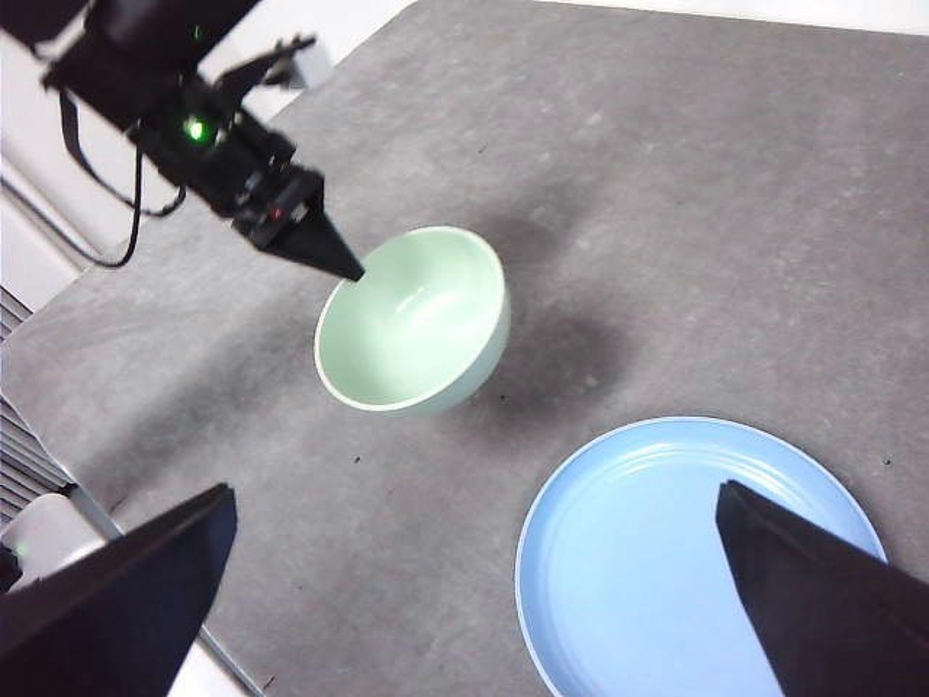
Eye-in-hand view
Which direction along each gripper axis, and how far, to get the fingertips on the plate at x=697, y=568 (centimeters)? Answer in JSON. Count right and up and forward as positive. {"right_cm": 13.1, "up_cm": -19.1, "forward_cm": 21.1}
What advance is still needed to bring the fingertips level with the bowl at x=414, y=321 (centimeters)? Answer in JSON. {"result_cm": 35.6}
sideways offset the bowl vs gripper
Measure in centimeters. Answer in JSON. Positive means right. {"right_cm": -4.6}
